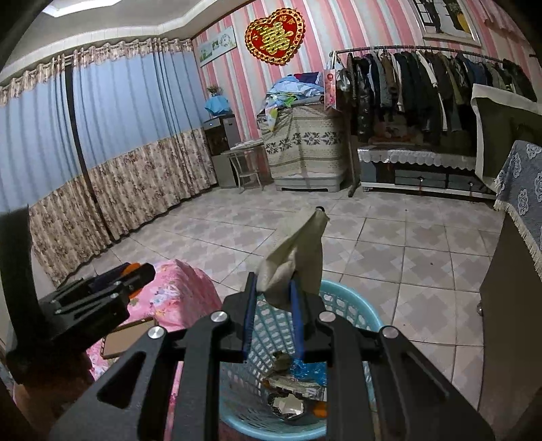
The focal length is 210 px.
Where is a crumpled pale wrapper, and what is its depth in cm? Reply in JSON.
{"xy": [295, 258], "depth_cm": 12.0}
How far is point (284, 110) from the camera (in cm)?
174.4
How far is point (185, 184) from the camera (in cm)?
272.9
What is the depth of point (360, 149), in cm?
165.8
